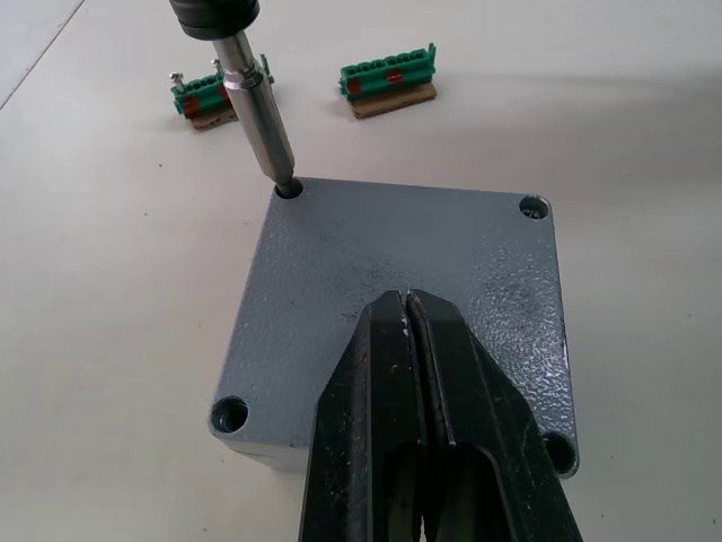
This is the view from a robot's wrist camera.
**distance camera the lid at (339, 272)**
10.5 cm.

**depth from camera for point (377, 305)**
9.3 cm.

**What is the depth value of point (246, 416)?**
9.4 cm.

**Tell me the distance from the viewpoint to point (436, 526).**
6.5 cm.

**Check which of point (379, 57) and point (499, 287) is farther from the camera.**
Point (379, 57).

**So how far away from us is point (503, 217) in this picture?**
11.3 cm.

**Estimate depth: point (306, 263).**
10.6 cm.

